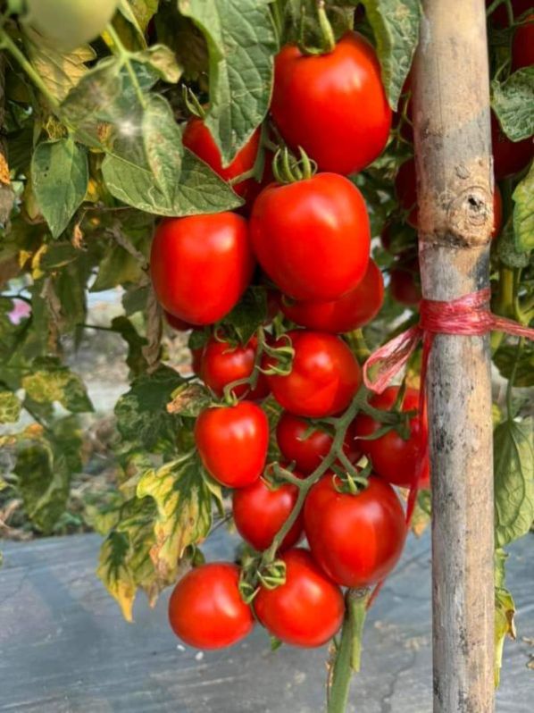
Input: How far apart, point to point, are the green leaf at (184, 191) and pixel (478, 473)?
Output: Straight line: 20.5 cm.
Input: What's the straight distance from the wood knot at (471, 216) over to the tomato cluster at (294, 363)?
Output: They're about 12.7 cm apart.
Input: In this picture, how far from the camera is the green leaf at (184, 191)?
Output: 58.8 cm from the camera.
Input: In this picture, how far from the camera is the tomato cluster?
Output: It's 65.7 cm away.
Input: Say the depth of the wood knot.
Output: 59.8 cm or so.
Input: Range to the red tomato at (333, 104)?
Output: The camera is 57.1 cm from the red tomato at (333, 104).
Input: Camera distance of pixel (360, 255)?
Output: Approximately 59.7 cm.
